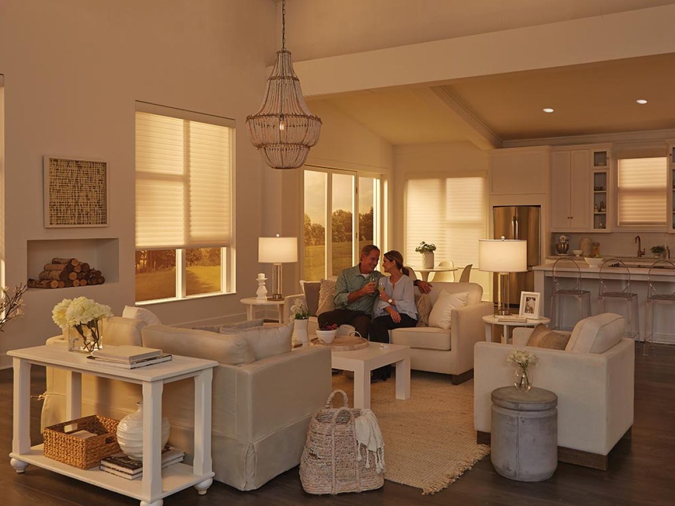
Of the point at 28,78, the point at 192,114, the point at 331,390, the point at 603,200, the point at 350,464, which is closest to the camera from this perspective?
the point at 350,464

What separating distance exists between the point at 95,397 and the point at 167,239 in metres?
4.11

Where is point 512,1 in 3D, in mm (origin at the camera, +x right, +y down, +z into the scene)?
(1816, -2617, 6877)

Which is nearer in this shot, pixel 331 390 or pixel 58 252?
pixel 331 390

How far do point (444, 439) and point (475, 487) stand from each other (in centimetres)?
75

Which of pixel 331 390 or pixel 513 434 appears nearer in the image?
pixel 513 434

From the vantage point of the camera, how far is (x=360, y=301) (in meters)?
5.97

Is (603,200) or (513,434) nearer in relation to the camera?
(513,434)

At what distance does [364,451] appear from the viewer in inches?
132

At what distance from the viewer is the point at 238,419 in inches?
131

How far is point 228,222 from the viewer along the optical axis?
28.4 feet

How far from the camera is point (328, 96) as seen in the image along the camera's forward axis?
834 centimetres

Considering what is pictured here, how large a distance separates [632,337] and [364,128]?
18.6ft

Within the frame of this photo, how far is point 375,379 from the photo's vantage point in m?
5.76

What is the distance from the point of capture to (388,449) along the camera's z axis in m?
3.93

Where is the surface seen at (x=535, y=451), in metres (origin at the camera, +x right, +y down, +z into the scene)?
(1.02, 1.03, 3.41)

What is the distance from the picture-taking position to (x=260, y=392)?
335 cm

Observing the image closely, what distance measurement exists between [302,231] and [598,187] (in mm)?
4591

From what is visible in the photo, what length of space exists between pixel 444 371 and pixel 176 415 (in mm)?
2716

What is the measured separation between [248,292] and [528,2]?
485cm

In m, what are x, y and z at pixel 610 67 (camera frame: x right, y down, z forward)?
(3.02, -2.06, 7.26)

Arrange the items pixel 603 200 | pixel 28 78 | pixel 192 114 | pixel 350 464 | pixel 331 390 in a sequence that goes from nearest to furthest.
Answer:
pixel 350 464, pixel 331 390, pixel 28 78, pixel 192 114, pixel 603 200

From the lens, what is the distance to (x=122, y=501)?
3291 millimetres
